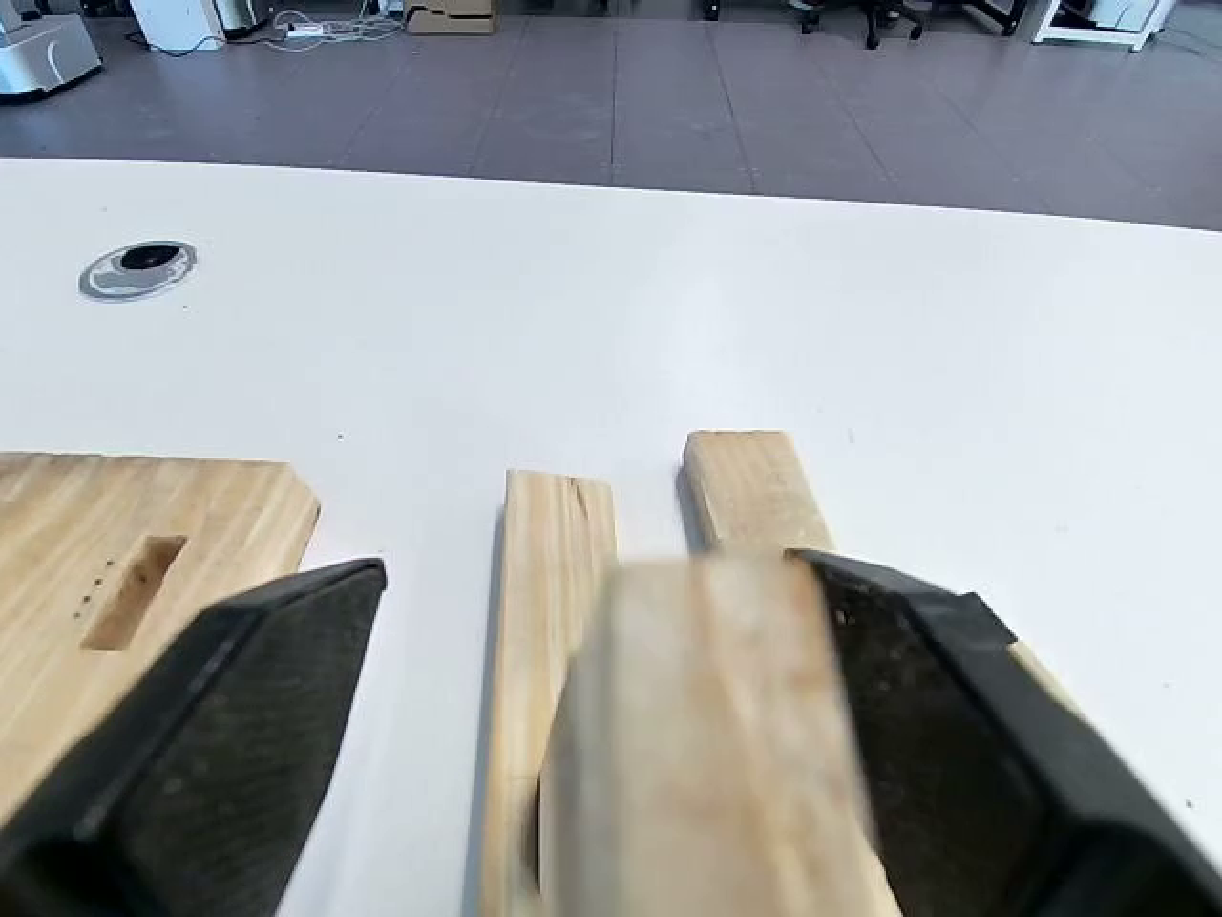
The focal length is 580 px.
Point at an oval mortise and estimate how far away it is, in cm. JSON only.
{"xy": [111, 631], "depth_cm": 15.4}
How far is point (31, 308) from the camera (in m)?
0.28
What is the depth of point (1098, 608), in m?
0.20
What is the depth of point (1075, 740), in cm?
5.4
